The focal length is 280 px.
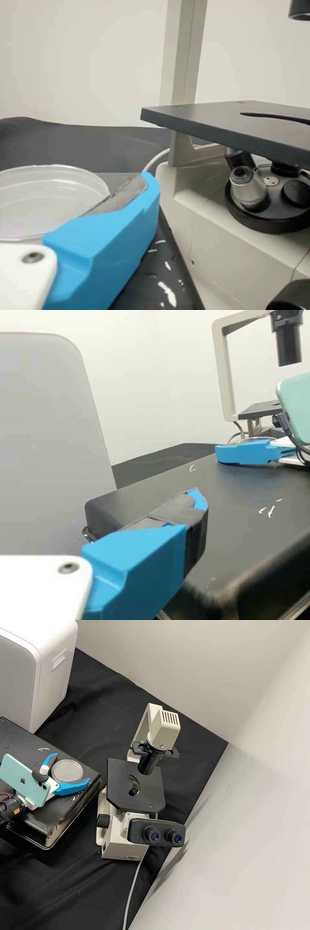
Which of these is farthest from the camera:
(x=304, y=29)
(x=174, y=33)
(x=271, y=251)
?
(x=304, y=29)

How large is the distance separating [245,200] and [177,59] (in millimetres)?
170

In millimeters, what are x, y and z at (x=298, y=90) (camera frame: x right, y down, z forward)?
(373, -169, 770)

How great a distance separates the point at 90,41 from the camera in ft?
2.976

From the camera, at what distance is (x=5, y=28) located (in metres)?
0.917

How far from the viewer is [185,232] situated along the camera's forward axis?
295mm

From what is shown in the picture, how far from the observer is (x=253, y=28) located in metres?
0.809

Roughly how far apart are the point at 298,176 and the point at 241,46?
2.267 feet

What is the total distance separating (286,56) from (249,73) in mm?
106

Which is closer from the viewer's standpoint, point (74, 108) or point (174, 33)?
point (174, 33)

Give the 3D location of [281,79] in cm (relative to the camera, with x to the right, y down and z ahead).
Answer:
(34.0, -20.5, 79.2)

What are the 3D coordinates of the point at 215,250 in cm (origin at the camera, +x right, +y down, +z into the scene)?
(5.6, 8.8, 26.5)

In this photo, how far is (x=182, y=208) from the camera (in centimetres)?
29.2

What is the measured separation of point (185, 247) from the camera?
0.298 m

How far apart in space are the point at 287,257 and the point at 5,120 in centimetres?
67.5

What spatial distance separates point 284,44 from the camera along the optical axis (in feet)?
2.510

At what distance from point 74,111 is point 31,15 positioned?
0.330m

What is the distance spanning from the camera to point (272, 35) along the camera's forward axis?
0.779 m

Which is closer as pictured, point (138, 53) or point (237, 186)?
point (237, 186)

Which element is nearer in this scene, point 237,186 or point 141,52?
point 237,186

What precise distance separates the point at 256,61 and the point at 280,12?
0.129 metres

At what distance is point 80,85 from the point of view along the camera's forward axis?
0.974m

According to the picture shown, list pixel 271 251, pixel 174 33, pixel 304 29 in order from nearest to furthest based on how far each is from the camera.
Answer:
1. pixel 271 251
2. pixel 174 33
3. pixel 304 29
